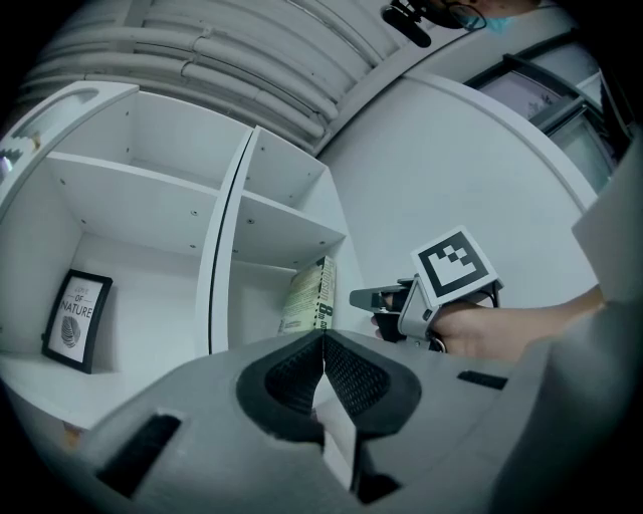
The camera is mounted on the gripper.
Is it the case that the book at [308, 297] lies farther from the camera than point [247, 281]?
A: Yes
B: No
B
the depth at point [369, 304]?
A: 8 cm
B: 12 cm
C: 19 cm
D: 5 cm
C
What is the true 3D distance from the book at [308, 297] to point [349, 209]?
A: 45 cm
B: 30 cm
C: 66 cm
C
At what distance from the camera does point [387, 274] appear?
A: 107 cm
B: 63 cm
B
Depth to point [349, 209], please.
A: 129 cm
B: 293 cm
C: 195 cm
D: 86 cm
D
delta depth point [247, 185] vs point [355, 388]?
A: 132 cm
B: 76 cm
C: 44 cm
C
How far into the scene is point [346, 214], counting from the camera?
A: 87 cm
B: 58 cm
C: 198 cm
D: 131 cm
A
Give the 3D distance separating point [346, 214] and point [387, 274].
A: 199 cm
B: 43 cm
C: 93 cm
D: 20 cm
B
